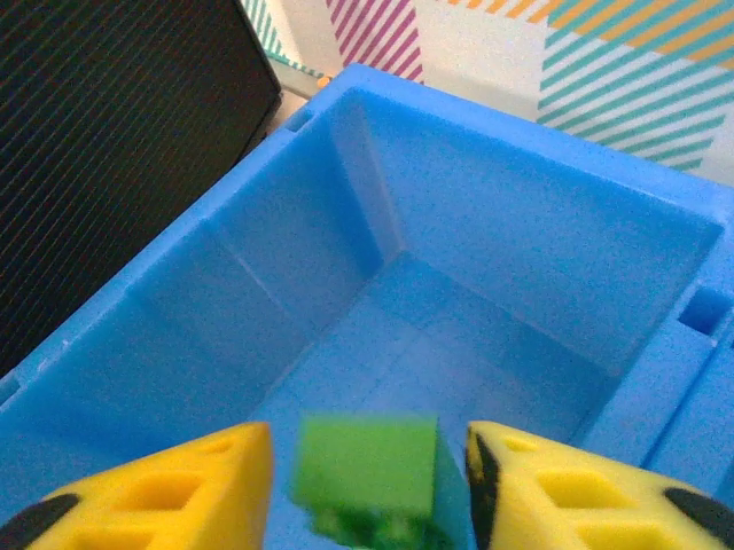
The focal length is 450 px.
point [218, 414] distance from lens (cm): 20.7
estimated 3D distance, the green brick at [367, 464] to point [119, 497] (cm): 4.0
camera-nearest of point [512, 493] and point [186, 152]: point [512, 493]
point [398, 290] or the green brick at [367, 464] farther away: point [398, 290]
